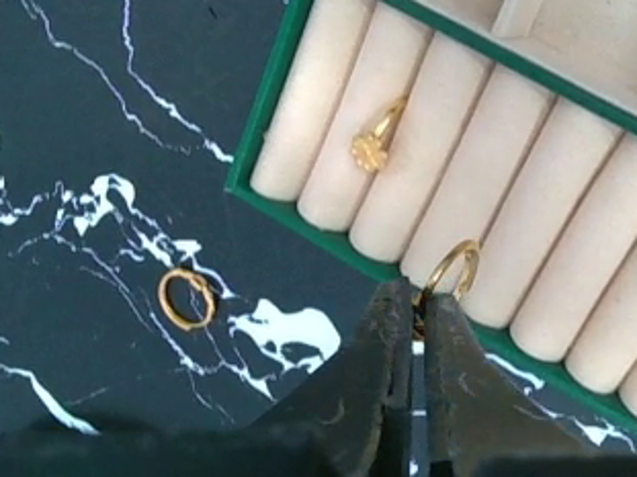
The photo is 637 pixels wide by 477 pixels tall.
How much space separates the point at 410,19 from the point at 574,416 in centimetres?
11.8

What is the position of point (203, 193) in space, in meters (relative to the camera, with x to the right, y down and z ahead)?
(-0.035, -0.014, 0.256)

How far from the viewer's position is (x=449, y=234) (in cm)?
19.8

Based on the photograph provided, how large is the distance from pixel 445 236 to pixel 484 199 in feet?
0.047

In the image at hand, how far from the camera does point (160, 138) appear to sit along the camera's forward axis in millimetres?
257

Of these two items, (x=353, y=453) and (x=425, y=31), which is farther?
(x=425, y=31)

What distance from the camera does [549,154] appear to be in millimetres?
179

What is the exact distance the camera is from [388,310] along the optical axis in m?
0.133

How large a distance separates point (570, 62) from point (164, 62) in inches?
4.92

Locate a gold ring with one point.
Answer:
[445,265]

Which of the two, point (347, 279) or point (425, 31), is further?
point (347, 279)

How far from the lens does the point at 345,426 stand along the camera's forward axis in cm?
8.5

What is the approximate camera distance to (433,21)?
179 millimetres

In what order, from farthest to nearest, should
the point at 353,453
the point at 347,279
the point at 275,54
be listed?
the point at 347,279 → the point at 275,54 → the point at 353,453

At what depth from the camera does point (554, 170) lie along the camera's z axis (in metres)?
0.179

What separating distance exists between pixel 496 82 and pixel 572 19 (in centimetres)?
2.4

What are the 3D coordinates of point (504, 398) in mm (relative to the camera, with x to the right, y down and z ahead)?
(22, 18, 91)

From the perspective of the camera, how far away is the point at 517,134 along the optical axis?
18.1cm
